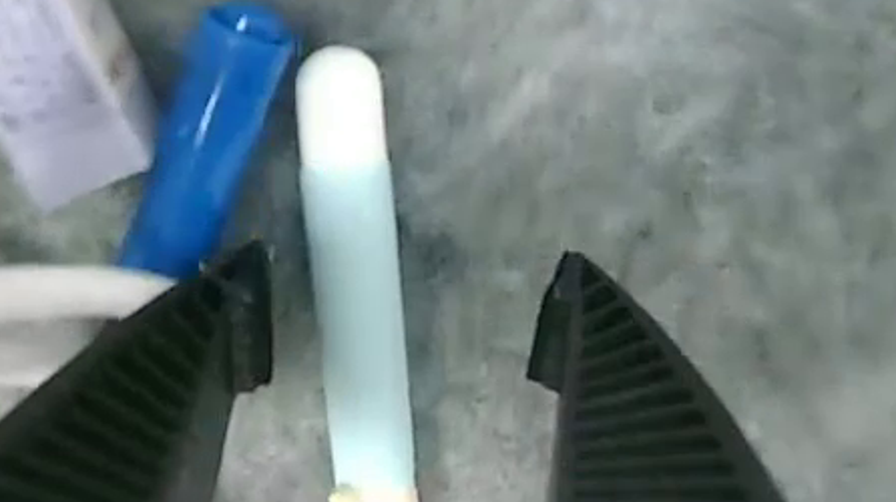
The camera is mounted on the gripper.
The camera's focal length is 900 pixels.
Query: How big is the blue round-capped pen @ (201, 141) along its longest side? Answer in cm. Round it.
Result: 4 centimetres
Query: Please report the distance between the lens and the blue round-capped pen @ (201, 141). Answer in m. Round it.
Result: 0.11 metres
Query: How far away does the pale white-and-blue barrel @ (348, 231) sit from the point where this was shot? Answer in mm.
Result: 119 millimetres
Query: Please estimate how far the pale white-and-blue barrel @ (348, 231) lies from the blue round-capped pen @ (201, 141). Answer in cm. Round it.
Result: 2 centimetres
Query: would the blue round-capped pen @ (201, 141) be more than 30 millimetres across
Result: no
